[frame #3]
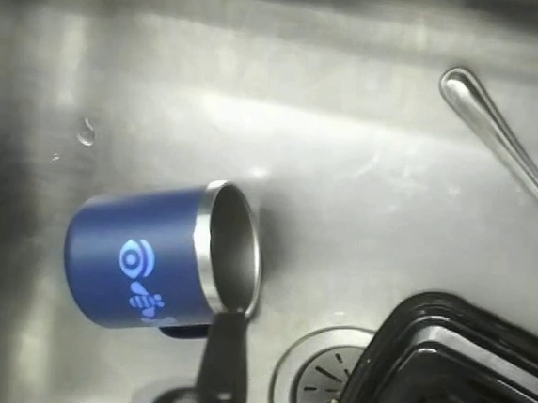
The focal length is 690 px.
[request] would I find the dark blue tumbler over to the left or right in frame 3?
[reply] Left.
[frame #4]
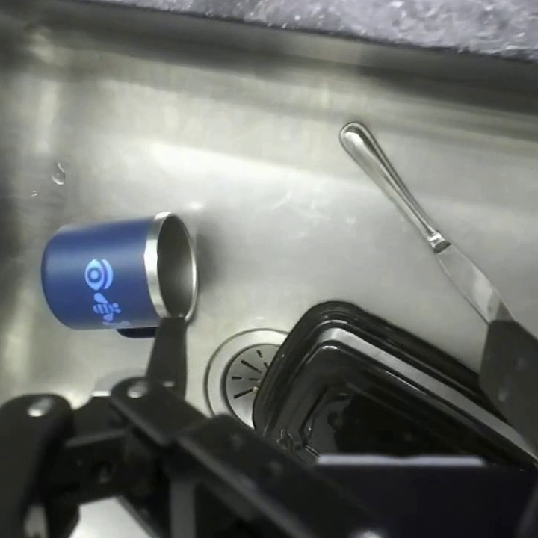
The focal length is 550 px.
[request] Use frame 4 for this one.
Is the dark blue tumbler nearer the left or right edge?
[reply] Left.
